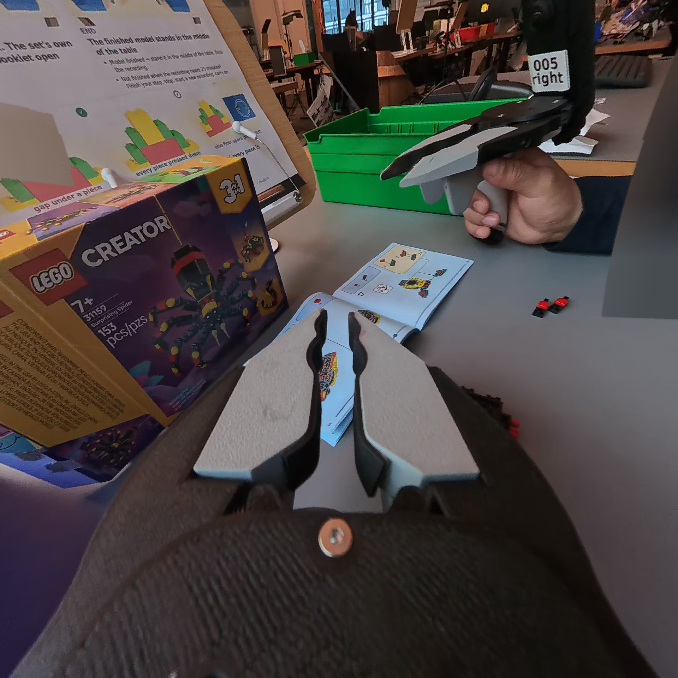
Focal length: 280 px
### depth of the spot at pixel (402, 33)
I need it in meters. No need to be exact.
Around 2.68m

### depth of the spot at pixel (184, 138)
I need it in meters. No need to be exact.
Around 0.27m

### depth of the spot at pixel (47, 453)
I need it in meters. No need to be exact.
Around 0.16m

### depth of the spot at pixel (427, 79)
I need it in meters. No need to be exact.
Around 3.20m

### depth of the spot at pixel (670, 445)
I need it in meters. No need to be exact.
Around 0.17m

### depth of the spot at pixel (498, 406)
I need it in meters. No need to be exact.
Around 0.18m

